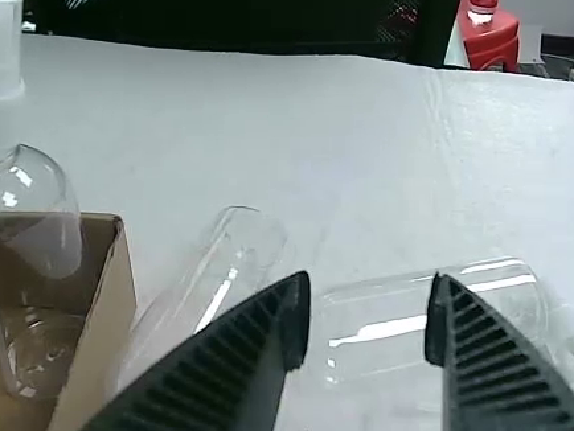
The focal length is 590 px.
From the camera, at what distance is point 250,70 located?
1.470 ft

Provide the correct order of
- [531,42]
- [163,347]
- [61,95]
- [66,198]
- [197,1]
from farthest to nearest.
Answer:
1. [531,42]
2. [197,1]
3. [61,95]
4. [163,347]
5. [66,198]

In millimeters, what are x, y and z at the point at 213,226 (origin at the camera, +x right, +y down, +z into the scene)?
(-39, 6, 321)

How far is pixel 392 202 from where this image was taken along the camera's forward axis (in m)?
0.341

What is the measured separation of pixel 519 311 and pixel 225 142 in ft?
0.662

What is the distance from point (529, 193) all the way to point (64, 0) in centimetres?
49.1

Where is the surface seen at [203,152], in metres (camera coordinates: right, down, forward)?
(-0.051, -0.038, 0.369)

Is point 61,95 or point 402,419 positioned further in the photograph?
point 61,95

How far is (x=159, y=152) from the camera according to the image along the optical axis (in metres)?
0.368

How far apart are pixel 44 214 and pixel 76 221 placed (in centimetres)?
1.7

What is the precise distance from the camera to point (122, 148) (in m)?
0.369

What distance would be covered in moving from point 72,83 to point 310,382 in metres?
0.279

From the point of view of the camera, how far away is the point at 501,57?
115.4cm

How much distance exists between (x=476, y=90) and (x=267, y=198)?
0.205 m

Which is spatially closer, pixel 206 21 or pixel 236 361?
pixel 236 361

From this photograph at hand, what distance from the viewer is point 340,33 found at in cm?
56.4

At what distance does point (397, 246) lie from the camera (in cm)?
31.5

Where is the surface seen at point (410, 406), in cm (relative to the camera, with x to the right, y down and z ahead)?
(5.1, 7.9, 24.7)

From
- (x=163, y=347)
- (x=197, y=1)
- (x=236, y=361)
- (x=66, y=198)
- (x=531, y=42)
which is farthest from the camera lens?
(x=531, y=42)

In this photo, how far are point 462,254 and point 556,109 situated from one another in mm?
187

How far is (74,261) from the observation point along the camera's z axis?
225 millimetres

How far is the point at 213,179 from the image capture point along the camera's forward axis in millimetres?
351

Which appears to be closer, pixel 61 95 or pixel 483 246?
pixel 483 246
